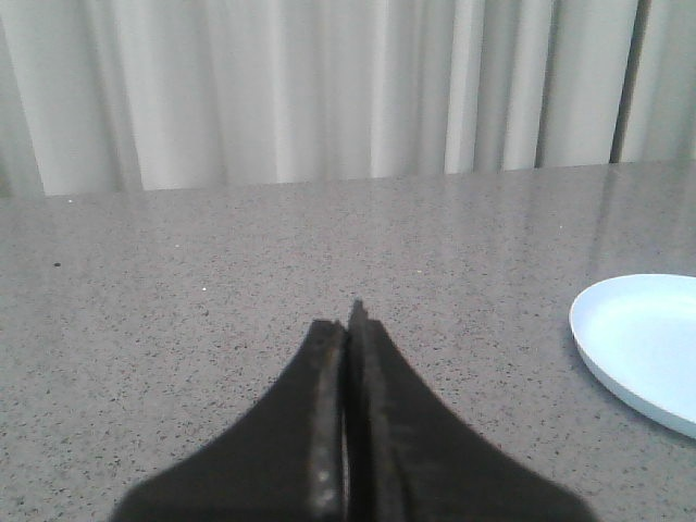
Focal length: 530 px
Okay, the spot at (23, 232) versus the spot at (643, 67): which one's closer to the camera?
The closer one is the spot at (23, 232).
From where this photo was taken, how far away is the spot at (467, 388) (inches)?
About 14 in from the camera.
What is the distance between the camera and the spot at (408, 398) (inches)?
Close to 3 in.
Of the two, the spot at (189, 338) and the spot at (591, 259), which is closest to the camera?
Should be the spot at (189, 338).
What's the camera depth reading for the spot at (555, 457) (inches)?
I'd say 12 in.
